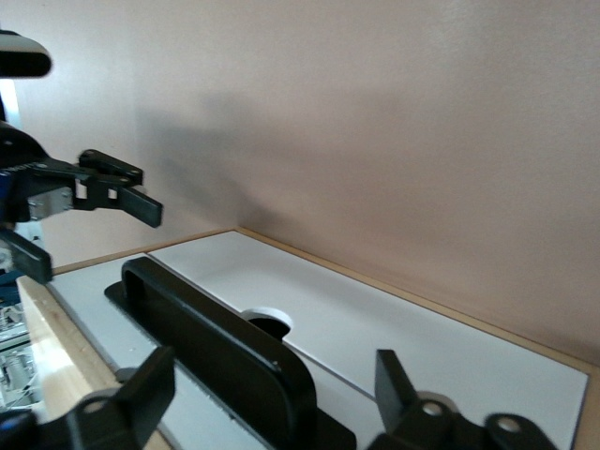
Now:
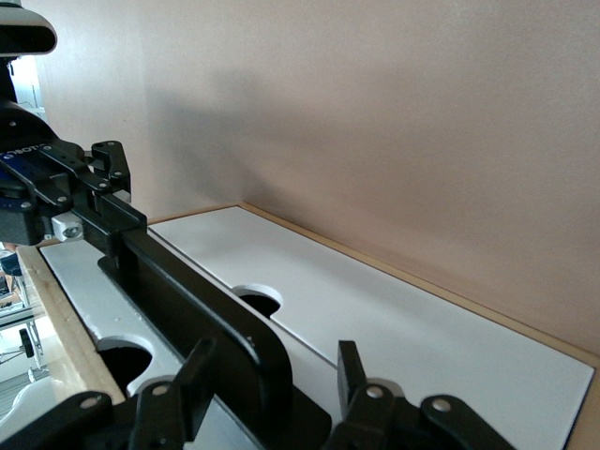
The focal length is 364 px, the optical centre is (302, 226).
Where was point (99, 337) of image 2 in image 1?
[117, 367]
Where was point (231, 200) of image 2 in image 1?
[226, 224]
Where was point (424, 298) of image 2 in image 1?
[425, 315]
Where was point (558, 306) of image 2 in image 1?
[551, 318]
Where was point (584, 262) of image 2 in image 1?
[573, 277]
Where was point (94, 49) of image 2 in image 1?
[81, 77]
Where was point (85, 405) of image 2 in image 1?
on the gripper
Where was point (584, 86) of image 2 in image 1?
[563, 119]
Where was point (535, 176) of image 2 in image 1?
[524, 198]
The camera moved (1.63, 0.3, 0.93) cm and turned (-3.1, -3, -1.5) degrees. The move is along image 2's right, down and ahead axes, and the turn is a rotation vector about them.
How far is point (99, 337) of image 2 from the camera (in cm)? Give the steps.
In image 1: (117, 367)
Lens distortion: small
Corrected for the turn = (117, 367) rotated by (3.1, 3, 1.5) degrees = (140, 337)
Shift in x = 140 − 99 = 41 px
Pixels from centre = 140 − 302 = -162 px
Depth = (focal length × move right − pixels from centre × move ahead) ÷ shift = (364 × 1.63 − (-162) × 0.93) ÷ 41 = (593.32 − (-150.66)) ÷ 41 = 743.98 ÷ 41 = 18.1 cm
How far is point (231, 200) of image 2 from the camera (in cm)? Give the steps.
In image 1: (226, 224)
Lens distortion: small
Corrected for the turn = (226, 224) rotated by (3.1, 3, 1.5) degrees = (246, 203)
Shift in x = 246 − 231 = 15 px
Pixels from centre = 246 − 302 = -56 px
Depth = (focal length × move right − pixels from centre × move ahead) ÷ shift = (364 × 1.63 − (-56) × 0.93) ÷ 15 = (593.32 − (-52.08)) ÷ 15 = 645.4 ÷ 15 = 43.0 cm
